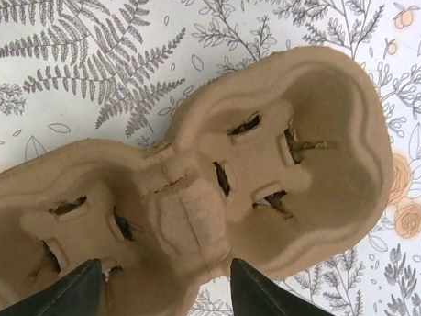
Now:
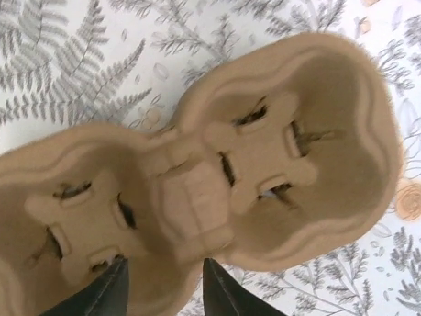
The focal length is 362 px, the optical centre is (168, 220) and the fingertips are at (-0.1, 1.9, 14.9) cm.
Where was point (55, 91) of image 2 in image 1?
[89, 67]
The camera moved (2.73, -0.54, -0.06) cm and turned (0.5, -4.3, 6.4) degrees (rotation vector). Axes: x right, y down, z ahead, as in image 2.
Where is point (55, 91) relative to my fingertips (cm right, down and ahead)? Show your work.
Match in image 1: (89, 67)
Lens distortion: small
Corrected for the turn = (89, 67) rotated by (-0.5, 4.3, -6.4) degrees = (101, 81)
Disparity in x = 101 - 55 = 46 px
Pixels from centre = 101 - 168 = -67 px
Depth = (focal length · move right - pixels from centre · move ahead) / disparity = (362 · 2.73 - (-67) · (-0.06)) / 46 = (988.26 - 4.02) / 46 = 984.24 / 46 = 21.4 cm
Right of the camera = (x - centre x) · depth / focal length = (55 - 168) · 21.4 / 362 = -6.7 cm
Down from the camera = (y - centre y) · depth / focal length = (91 - 220) · 21.4 / 362 = -7.6 cm
From the fingertips = (right, down, depth) - fingertips = (-6.7, -7.6, 21.4) - (-0.1, 1.9, 14.9) = (-6.6, -9.5, 6.5) cm
If I closed now, would that point be between the fingertips? no
